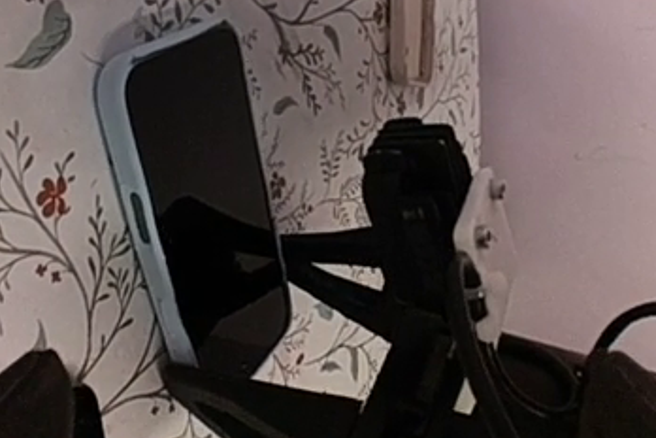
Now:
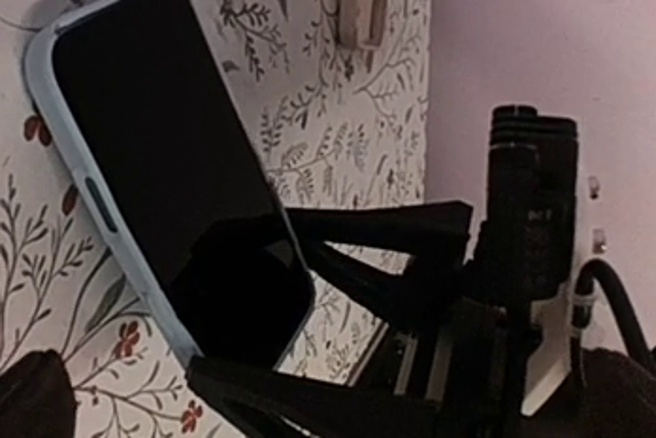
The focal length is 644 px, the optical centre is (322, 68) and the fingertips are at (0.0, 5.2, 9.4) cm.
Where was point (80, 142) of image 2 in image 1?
[135, 162]
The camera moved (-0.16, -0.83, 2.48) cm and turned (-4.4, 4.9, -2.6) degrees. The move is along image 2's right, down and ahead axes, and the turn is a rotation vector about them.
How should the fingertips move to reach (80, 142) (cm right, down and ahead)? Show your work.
Same point in image 1: (135, 162)
Lens distortion: large, but it has little effect on this depth
With the camera's turn undone = (135, 162) rotated by (4.4, -4.9, 2.6) degrees = (72, 104)
Disparity in y = 104 - 142 = -38 px
Pixels from centre = 104 - 68 = 36 px
Depth = (focal length · move down - pixels from centre · move ahead) / disparity = (644 · (-0.83) - 36 · 2.48) / (-38) = (-534.52 - 89.28) / (-38) = -623.8 / (-38) = 16.4 cm
Right of the camera ≈ -6.5 cm
Down from the camera ≈ 2.0 cm
From the fingertips = (right, down, depth) - fingertips = (-6.5, 2.0, 16.4) - (0.0, 5.2, 9.4) = (-6.5, -3.2, 7.0) cm
Between the fingers? no
